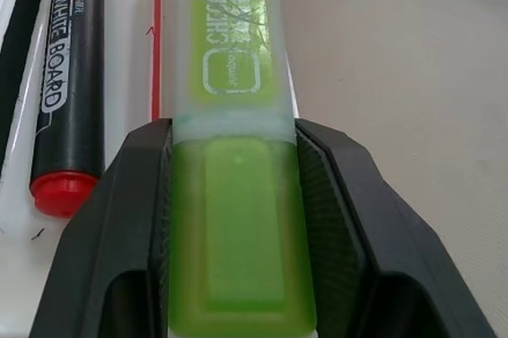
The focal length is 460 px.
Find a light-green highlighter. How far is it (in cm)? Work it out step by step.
Location: (229, 93)
Edge pixels: (175, 114), (293, 114)
Size in pixels = 293 - 175 = 118 px
Physical size ≈ 2.4 cm
Depth = focal length × physical size / size in pixels = 460 × 2.4 / 118 = 9.4 cm
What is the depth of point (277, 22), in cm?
10.4
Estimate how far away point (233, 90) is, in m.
0.093
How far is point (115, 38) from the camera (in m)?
0.163
